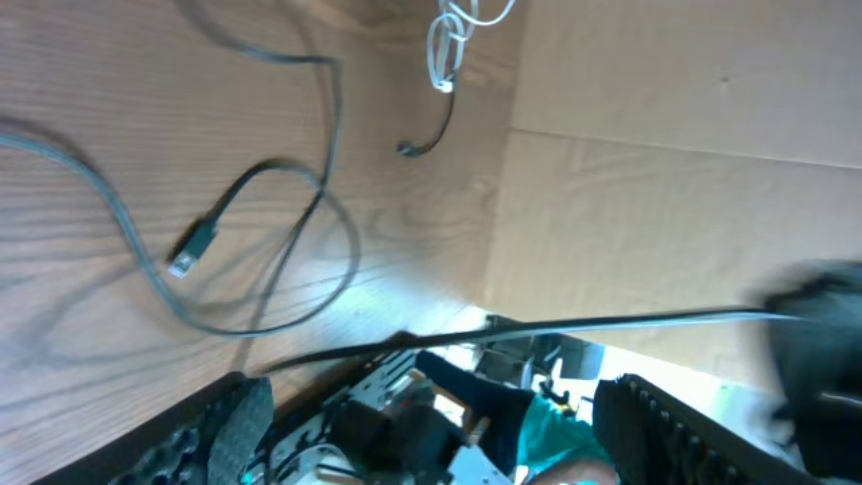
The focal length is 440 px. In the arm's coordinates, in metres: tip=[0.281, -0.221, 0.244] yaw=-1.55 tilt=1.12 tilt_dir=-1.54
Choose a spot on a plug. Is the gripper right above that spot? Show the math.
Plug: pixel (195, 240)
Where the gripper would land: left of the image
Offset right in the image ≈ 0.119 m
Offset up in the image ≈ -0.064 m
Image right, in the arm's axes = (cos(yaw), sin(yaw)) = (cos(-1.55), sin(-1.55)) = (0.021, -1.000)
Image up, in the arm's axes = (-sin(yaw), cos(yaw)) = (1.000, 0.021)
Move = offset right * image right + offset up * image up = 0.119 * (0.021, -1.000) + (-0.064) * (1.000, 0.021) = (-0.062, -0.120) m
Target = tip + move = (0.281, -0.221) + (-0.062, -0.120) = (0.219, -0.341) m
Distance to move = sqrt((-0.062)^2 + (-0.120)^2) = 0.135 m
Lined up (within 0.02 m)? 0.135 >= 0.02, so no
